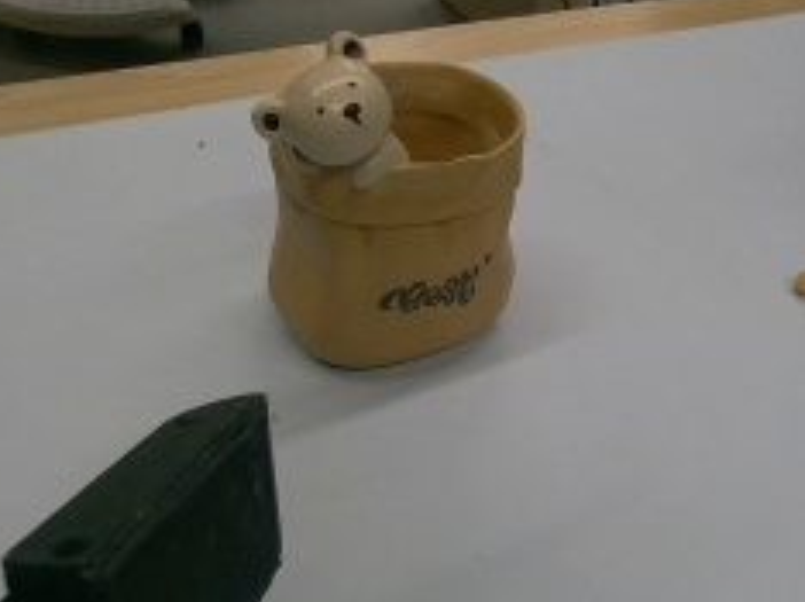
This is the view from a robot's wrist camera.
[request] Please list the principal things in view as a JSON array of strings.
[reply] ["tan container with a bear figure", "pale table surface", "light wooden edge", "dark gripper part"]
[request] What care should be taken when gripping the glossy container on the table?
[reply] Grip gently; it may be fragile.
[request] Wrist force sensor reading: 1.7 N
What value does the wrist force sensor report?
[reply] 1.7 N
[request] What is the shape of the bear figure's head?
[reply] Round, with two small ears.
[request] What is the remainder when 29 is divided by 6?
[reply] The remainder is 5.
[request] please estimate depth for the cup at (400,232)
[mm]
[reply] 220
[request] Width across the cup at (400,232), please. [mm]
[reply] 73
